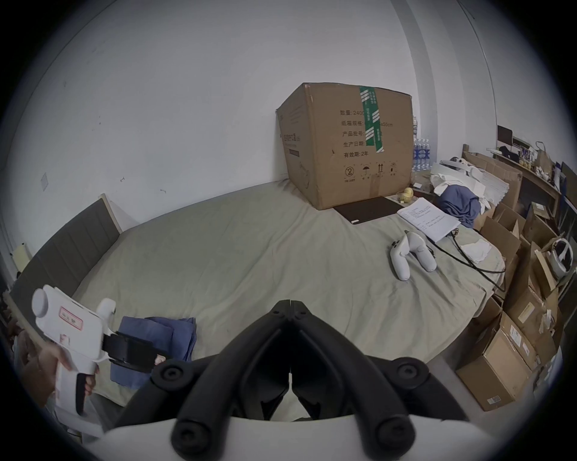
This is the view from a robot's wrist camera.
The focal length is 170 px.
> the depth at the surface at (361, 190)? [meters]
0.678 meters.
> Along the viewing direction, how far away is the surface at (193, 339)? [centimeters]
27.0 centimeters.
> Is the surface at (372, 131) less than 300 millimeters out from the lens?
No.
